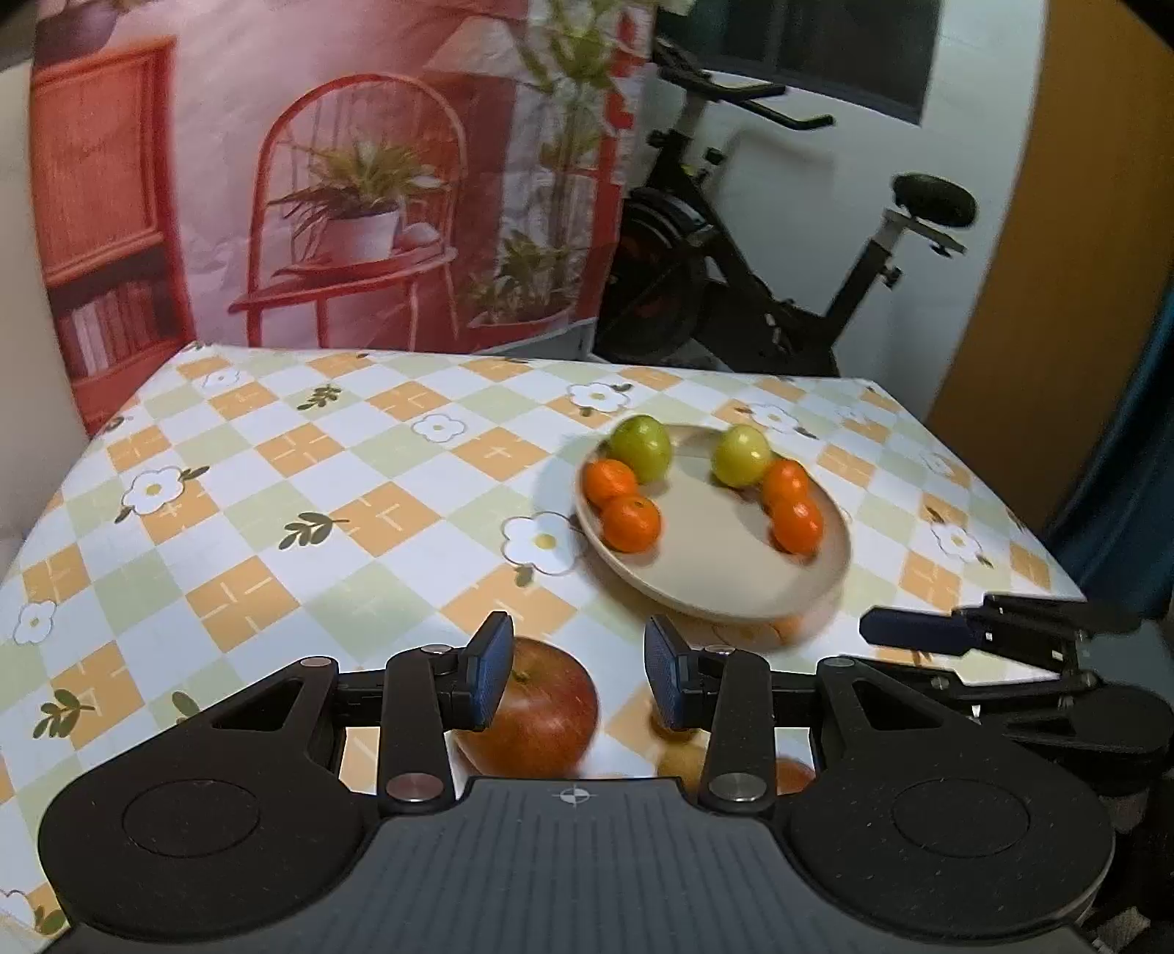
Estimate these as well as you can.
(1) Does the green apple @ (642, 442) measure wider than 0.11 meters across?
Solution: No
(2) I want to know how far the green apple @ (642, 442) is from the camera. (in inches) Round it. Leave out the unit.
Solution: 15
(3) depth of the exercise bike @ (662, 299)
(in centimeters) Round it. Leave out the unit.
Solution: 140
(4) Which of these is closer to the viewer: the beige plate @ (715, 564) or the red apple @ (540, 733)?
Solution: red apple
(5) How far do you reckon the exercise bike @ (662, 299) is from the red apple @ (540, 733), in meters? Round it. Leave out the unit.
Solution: 1.37
